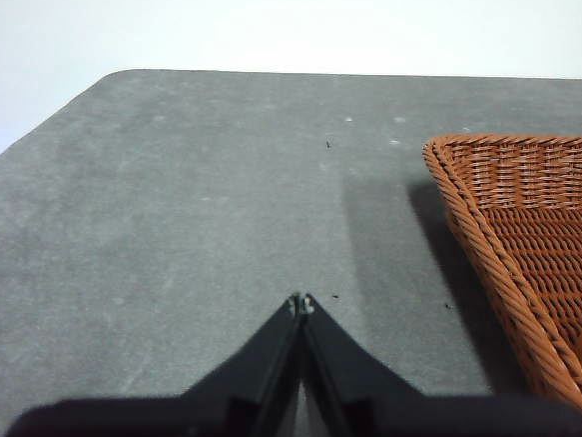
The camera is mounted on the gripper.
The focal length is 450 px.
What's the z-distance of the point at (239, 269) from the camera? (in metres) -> 0.324 m.
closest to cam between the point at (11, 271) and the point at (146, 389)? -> The point at (146, 389).
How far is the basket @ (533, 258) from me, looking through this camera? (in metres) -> 0.325 m.
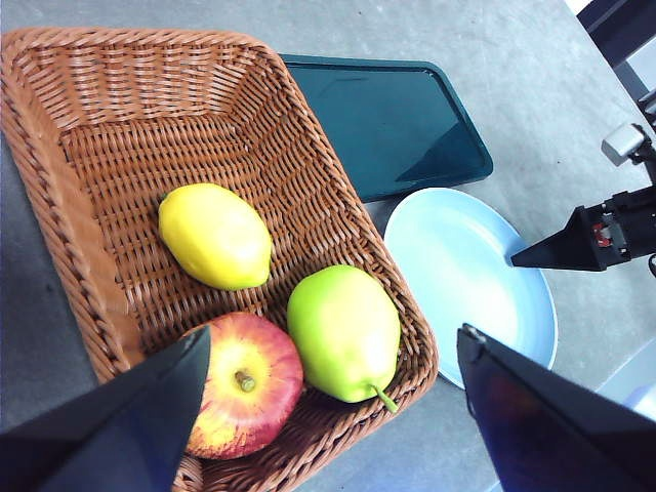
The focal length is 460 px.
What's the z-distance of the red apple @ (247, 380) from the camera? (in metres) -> 0.235 m.
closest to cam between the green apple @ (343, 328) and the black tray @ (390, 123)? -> The green apple.
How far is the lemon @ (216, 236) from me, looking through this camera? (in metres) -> 0.273 m.
